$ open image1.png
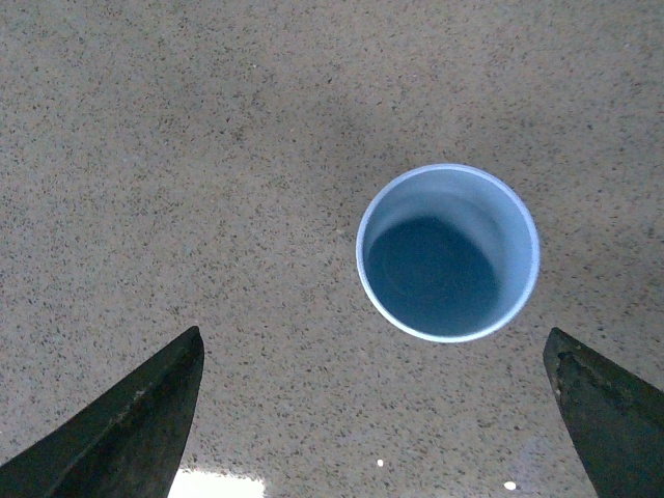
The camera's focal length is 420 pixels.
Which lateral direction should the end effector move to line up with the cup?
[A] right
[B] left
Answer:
[A] right
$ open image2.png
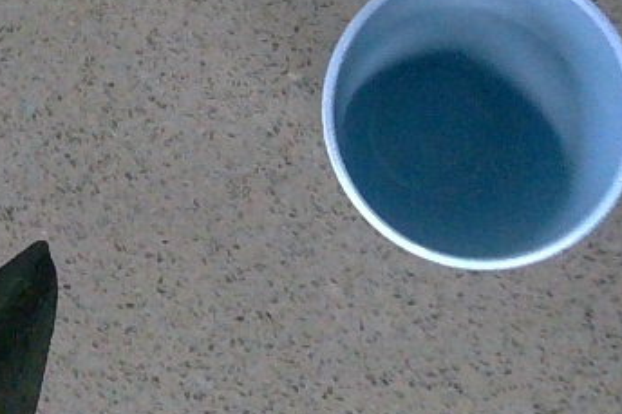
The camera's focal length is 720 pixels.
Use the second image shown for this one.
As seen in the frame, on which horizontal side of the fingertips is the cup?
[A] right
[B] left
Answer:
[A] right
